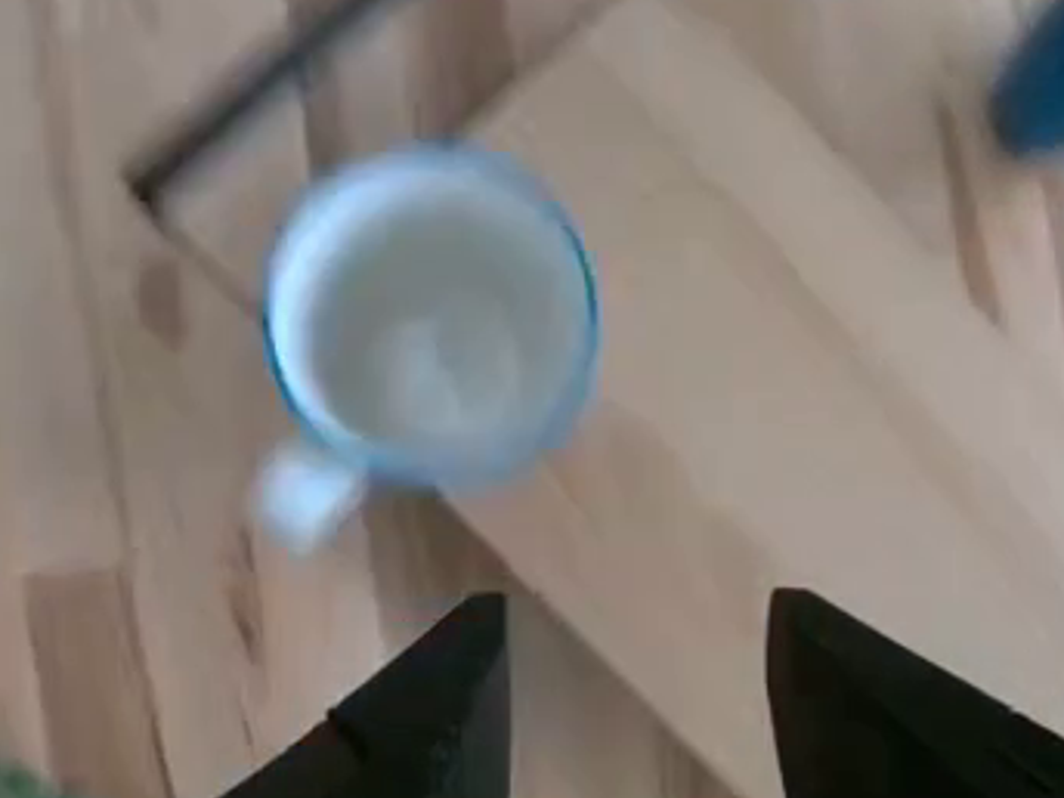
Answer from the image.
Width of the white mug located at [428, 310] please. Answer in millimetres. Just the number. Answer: 85
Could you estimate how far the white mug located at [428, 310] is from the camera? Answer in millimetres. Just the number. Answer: 263
